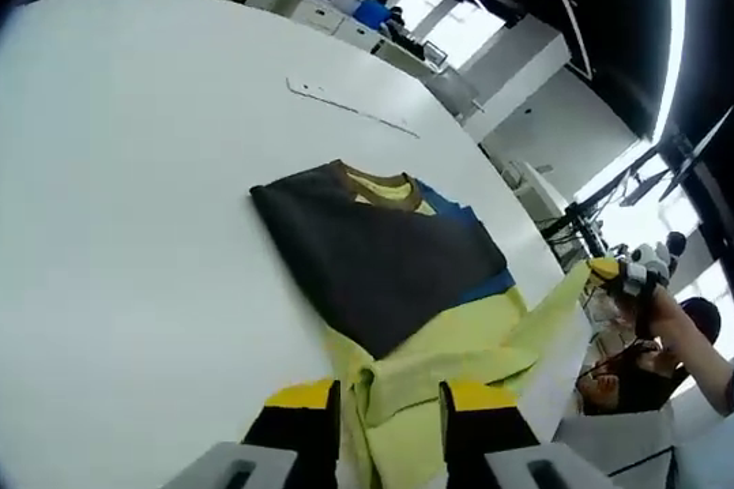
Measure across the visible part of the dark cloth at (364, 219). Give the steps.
True size ≈ 18.0 cm
Edges: (325, 165), (433, 315)
Apparent size = √((433 − 325)² + (315 − 165)²) = 185 px
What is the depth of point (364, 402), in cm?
17.1
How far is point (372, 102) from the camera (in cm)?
50.3
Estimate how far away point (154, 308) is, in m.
0.123
